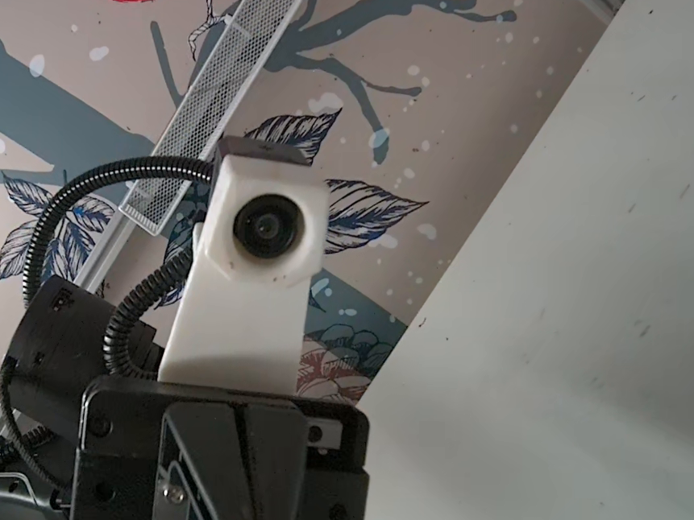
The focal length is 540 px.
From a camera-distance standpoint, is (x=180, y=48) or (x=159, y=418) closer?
(x=159, y=418)

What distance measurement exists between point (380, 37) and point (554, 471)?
1.687 feet

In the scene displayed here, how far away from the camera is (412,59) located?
746 mm

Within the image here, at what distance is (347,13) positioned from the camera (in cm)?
71.4

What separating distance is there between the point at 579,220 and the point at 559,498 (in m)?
0.253

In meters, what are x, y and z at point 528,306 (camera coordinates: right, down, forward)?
(0.157, 0.042, 0.554)

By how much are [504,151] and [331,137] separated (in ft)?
0.758

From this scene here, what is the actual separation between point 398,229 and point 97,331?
1.868 ft

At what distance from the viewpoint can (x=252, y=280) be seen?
0.162 m

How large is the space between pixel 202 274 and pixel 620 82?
59.6cm

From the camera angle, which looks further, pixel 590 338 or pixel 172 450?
pixel 590 338

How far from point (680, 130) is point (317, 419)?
1.542 feet

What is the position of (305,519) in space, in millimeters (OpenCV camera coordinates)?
(-15, 85, 186)

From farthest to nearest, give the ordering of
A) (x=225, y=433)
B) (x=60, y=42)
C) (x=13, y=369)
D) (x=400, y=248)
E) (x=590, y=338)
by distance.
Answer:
1. (x=400, y=248)
2. (x=60, y=42)
3. (x=590, y=338)
4. (x=13, y=369)
5. (x=225, y=433)

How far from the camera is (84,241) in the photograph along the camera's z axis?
0.632m

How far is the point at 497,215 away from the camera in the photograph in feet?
2.253

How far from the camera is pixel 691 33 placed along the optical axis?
60.6 cm

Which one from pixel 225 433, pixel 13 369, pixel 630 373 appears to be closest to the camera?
pixel 225 433

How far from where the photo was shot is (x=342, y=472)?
7.59 inches

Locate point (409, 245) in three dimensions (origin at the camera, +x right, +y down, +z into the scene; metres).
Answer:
(0.075, -0.015, 0.774)

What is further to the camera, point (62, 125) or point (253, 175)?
point (62, 125)

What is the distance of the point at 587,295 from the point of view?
20.04 inches

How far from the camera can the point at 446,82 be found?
764 mm
